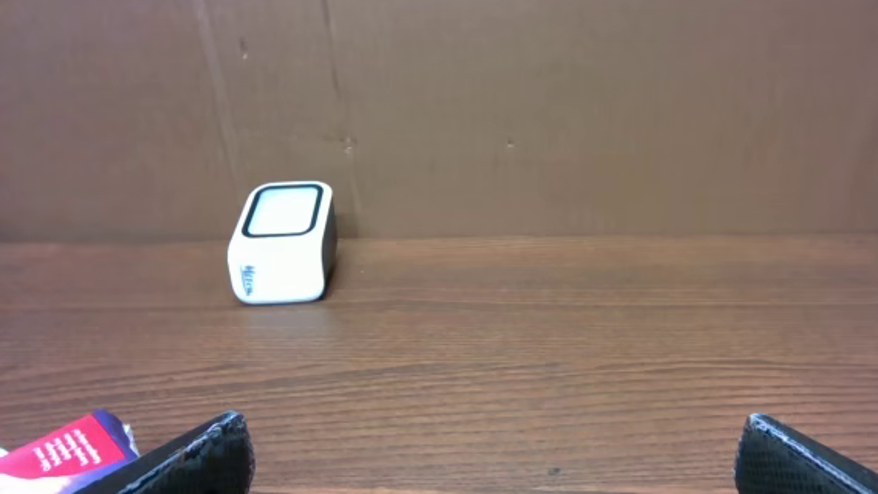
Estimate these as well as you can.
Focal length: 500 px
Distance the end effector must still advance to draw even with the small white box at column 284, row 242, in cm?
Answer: 37.3
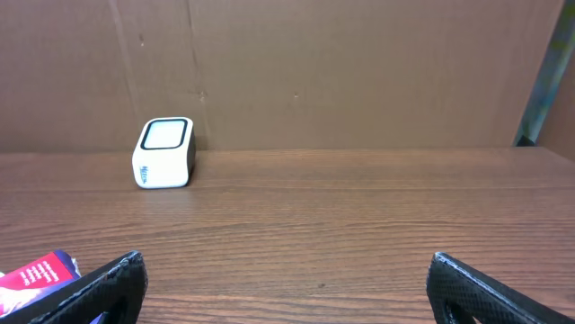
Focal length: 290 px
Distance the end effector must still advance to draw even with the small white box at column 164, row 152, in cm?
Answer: 37.3
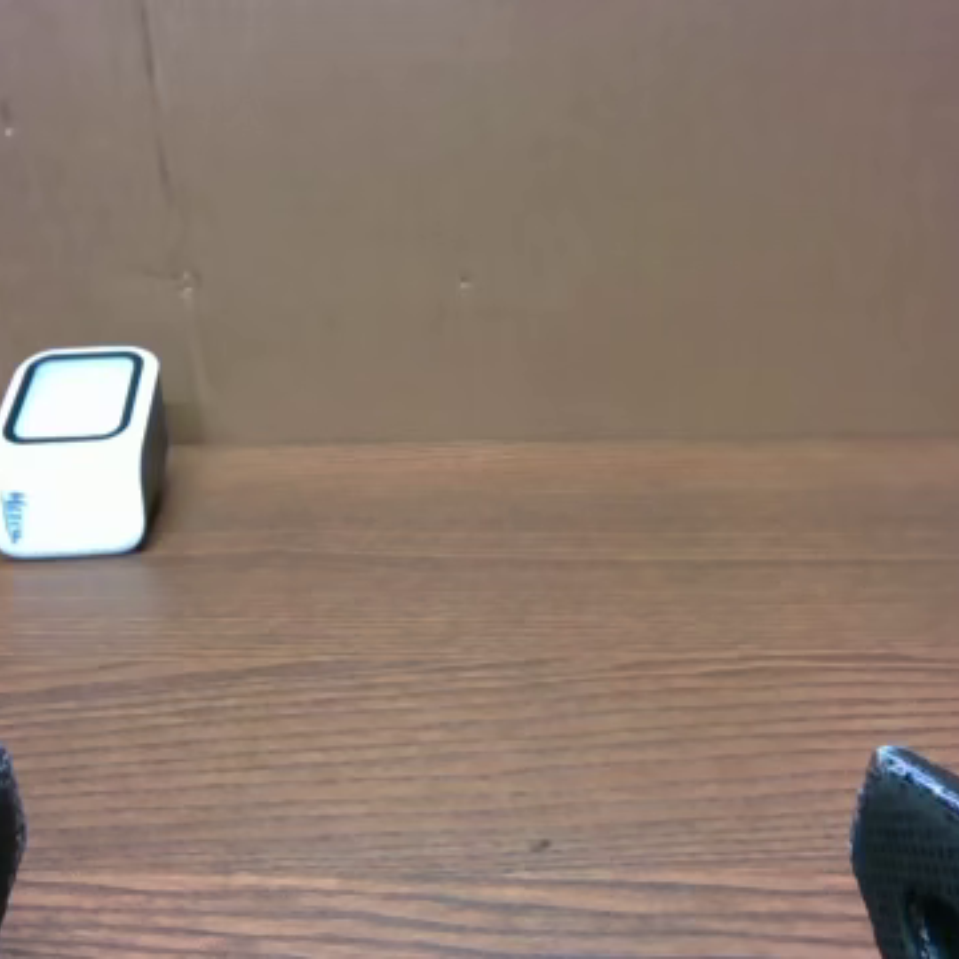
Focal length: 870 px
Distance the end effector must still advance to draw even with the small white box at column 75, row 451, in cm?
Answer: 37.3
